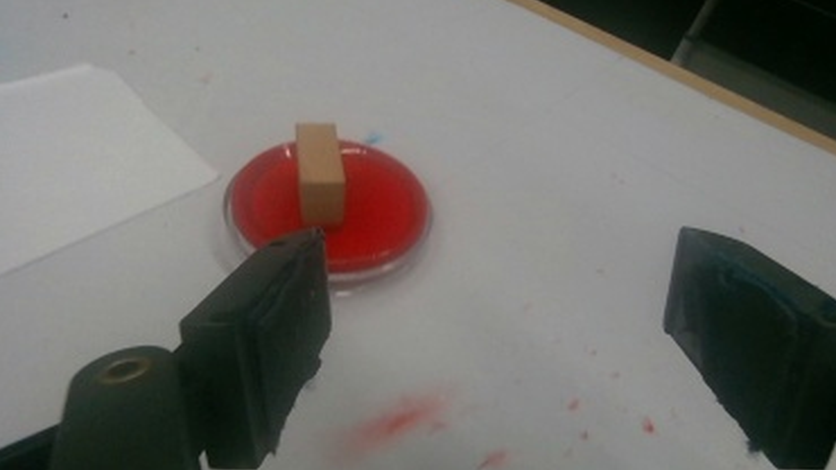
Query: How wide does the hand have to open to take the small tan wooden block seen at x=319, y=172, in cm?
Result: 1.5
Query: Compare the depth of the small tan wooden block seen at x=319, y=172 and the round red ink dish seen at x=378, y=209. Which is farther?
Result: round red ink dish
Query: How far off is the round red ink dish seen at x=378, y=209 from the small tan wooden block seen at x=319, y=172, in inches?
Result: 1.4
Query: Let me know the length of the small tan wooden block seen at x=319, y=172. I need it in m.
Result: 0.039
